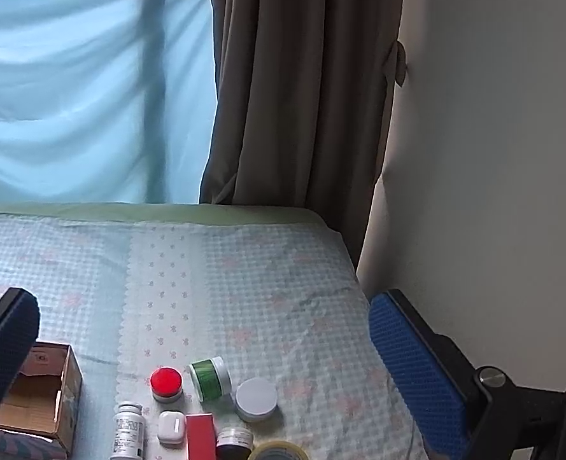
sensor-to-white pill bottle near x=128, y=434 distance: 49 centimetres
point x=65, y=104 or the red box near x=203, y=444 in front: the red box near x=203, y=444
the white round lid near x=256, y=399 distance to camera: 58 centimetres
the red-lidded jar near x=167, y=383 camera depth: 58 centimetres
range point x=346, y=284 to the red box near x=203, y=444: 48 centimetres
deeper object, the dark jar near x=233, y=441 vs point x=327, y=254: point x=327, y=254
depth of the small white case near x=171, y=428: 54 centimetres
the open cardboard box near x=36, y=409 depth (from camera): 50 centimetres
